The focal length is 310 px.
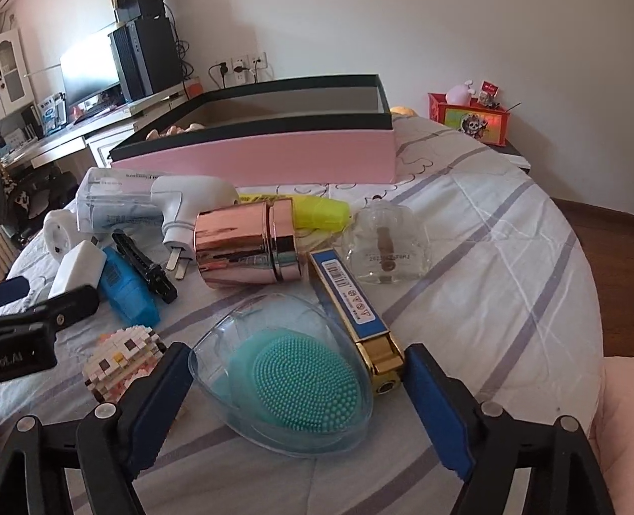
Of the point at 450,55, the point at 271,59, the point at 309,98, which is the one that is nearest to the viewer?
the point at 309,98

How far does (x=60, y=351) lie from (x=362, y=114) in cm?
26.0

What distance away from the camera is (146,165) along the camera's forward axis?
0.837ft

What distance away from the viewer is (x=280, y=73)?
47.96 inches

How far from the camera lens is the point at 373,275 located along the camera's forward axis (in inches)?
6.03

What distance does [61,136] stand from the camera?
97.3 cm

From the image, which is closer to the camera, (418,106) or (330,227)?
(330,227)

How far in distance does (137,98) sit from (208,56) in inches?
15.92

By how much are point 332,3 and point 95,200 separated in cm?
132.8

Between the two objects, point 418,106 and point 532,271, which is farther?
point 418,106

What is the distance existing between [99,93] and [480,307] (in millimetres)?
1859

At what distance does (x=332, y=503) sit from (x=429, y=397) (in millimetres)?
48

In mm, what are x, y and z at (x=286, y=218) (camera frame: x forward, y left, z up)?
(146, 14, 18)

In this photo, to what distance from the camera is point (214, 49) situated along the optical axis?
3.784 feet

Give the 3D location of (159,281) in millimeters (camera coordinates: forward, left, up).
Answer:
(155, 87, -13)

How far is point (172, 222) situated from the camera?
0.565ft

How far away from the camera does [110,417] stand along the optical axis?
0.058m

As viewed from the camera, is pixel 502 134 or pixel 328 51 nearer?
pixel 502 134

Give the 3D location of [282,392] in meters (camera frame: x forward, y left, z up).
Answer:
(0.090, 0.010, -0.042)

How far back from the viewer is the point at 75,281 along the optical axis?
144 millimetres

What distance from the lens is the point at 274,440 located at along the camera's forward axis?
8.8cm

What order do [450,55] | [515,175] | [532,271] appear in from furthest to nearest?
[450,55], [515,175], [532,271]

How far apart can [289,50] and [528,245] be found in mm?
1355
